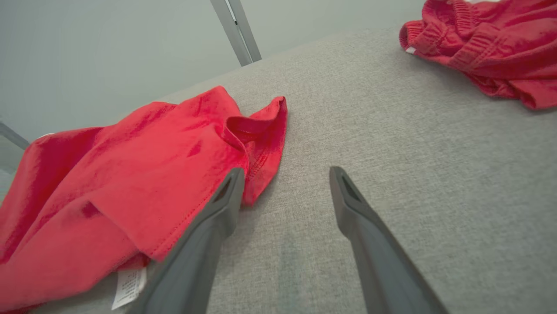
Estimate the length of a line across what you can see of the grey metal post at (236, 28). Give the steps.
Real span ≈ 7.2 cm
Endpoints: (226, 33), (248, 24)
Apparent span = sqrt((248 - 226)^2 + (33 - 24)^2) = 24 px
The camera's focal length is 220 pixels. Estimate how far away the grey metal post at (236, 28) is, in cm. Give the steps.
Distance = focal length * real span / apparent span = 220 * 7.2 / 24 = 66.0 cm
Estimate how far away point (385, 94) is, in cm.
19.7
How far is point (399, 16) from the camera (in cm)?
62.3
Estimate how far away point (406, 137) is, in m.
0.159
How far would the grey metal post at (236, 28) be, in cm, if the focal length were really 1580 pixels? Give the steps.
Distance = focal length * real span / apparent span = 1580 * 7.2 / 24 = 474.0 cm
